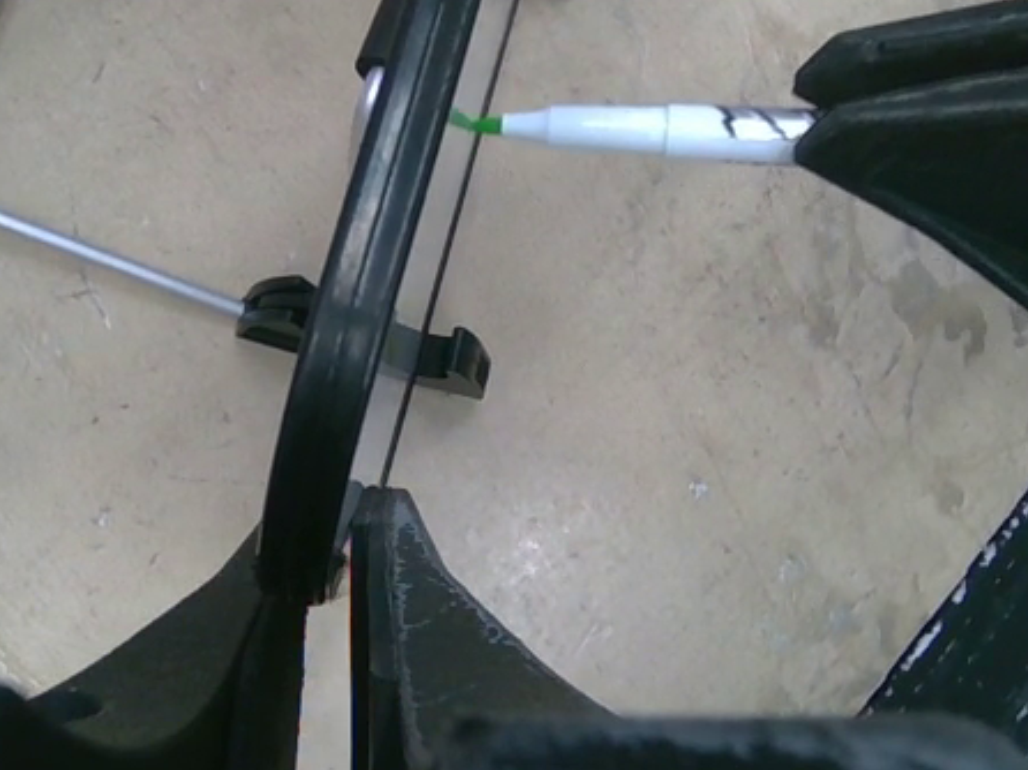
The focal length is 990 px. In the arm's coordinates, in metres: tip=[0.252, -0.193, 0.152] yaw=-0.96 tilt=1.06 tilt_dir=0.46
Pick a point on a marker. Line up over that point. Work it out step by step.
Marker: at (699, 132)
Going straight down, the gripper lands at: (230, 521)
Offset right in the picture ~ 0.060 m
Offset up in the picture ~ 0.064 m
Picture right, in the arm's axes = (cos(yaw), sin(yaw)) = (cos(-0.96), sin(-0.96)) = (0.574, -0.819)
Picture up, in the arm's axes = (-sin(yaw), cos(yaw)) = (0.819, 0.574)
Move = offset right * picture right + offset up * picture up = 0.060 * (0.574, -0.819) + 0.064 * (0.819, 0.574) = (0.087, -0.012) m
Goal = tip + move = (0.252, -0.193) + (0.087, -0.012) = (0.339, -0.205) m
Length of the move = sqrt(0.087**2 + (-0.012)**2) = 0.088 m
Lined up already (within 0.02 m)? 0.088 >= 0.02, so no
